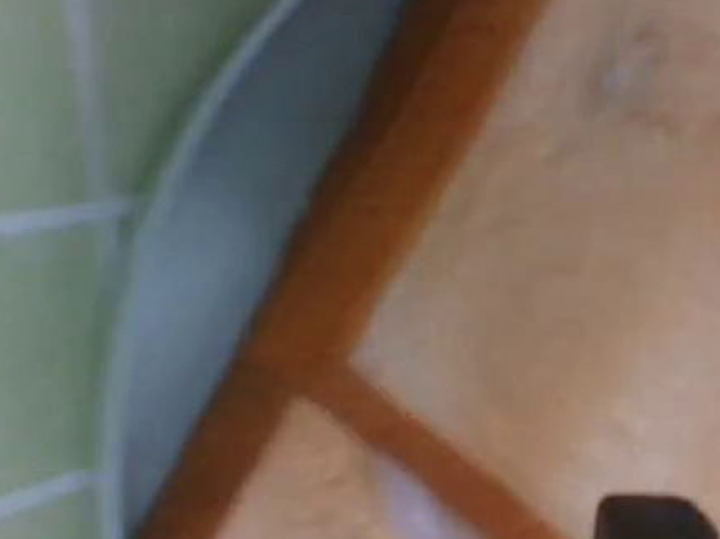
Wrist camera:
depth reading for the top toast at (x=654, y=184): 224 millimetres.
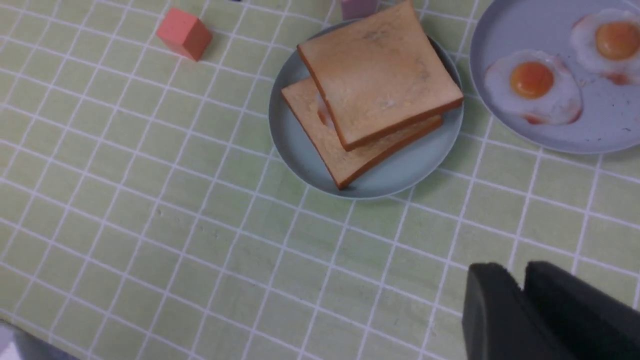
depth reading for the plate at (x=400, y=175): 423 millimetres.
